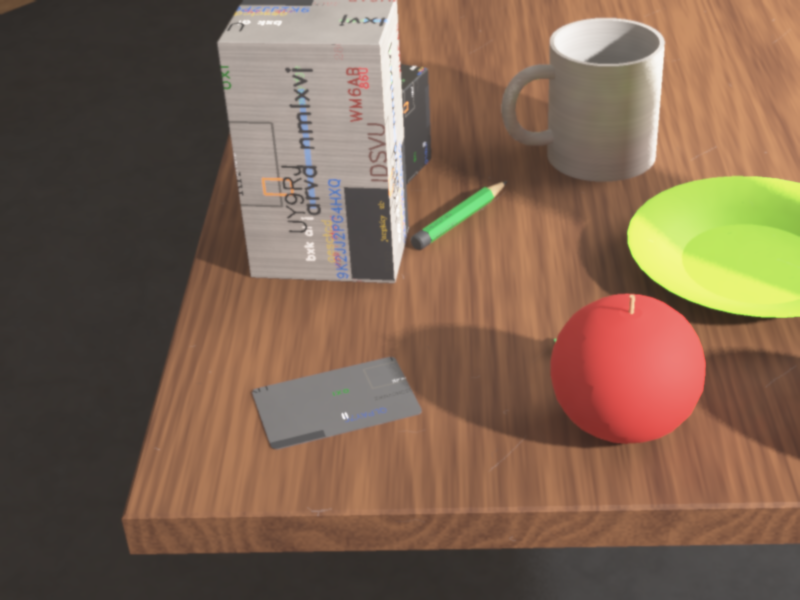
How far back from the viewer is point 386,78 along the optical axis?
0.73 metres

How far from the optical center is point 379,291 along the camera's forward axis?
0.80 m

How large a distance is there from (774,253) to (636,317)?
0.20 m

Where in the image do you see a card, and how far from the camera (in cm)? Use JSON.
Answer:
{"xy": [335, 402], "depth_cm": 70.9}

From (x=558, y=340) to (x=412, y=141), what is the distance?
0.907ft

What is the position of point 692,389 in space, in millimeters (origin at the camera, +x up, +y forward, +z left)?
(-45, 638, -148)

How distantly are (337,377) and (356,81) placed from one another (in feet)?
0.56

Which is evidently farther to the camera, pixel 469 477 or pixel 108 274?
pixel 108 274

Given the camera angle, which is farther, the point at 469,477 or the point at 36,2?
the point at 36,2

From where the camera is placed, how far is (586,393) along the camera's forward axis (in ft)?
2.09

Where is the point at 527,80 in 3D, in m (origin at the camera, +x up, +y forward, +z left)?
(0.151, 0.867, -0.088)

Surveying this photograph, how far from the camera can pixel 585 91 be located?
0.85m

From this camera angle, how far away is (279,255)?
0.80m

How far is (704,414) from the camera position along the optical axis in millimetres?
687

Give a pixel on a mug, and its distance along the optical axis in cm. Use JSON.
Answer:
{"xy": [596, 99], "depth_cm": 85.5}

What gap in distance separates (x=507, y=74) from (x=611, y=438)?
465 mm

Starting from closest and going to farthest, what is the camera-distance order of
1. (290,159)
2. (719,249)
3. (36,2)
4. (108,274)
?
1. (290,159)
2. (719,249)
3. (108,274)
4. (36,2)

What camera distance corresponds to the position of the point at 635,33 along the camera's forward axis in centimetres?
89.6

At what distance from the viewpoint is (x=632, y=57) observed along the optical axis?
0.91m
